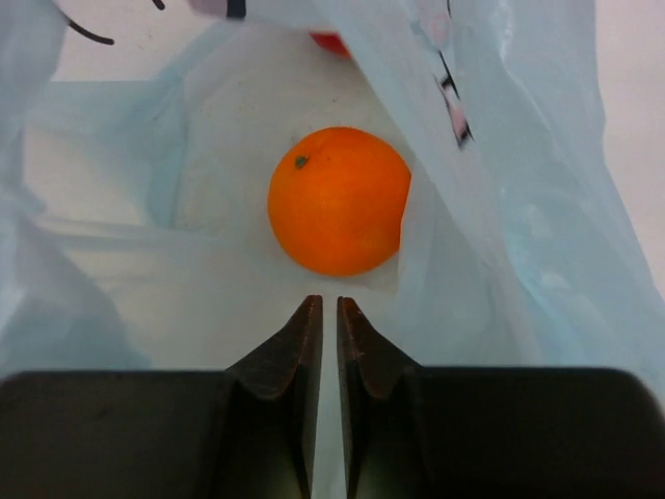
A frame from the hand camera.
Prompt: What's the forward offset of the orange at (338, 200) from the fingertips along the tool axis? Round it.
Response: 6cm

